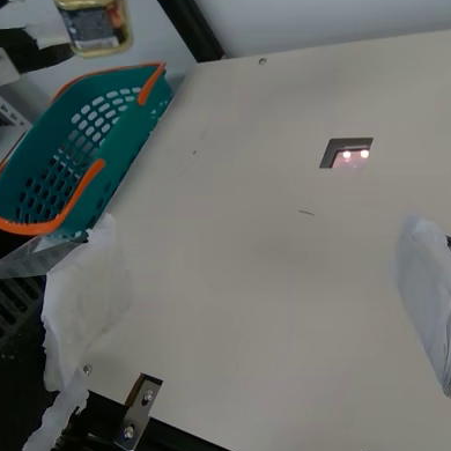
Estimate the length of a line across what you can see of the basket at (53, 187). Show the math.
Actual size: about 39.1 cm
Opposite edges: (16, 233), (151, 63)
Apparent size = sqrt((151 - 16)^2 + (233 - 63)^2) = 217 px
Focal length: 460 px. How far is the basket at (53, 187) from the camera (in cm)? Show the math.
Distance from the camera = focal length * actual size / apparent size = 460 * 39.1 / 217 = 82.9 cm
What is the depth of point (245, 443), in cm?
44.4
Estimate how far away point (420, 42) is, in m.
0.639
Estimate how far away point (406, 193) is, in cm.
51.8
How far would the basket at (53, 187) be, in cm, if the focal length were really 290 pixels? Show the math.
Distance from the camera = focal length * actual size / apparent size = 290 * 39.1 / 217 = 52.3 cm
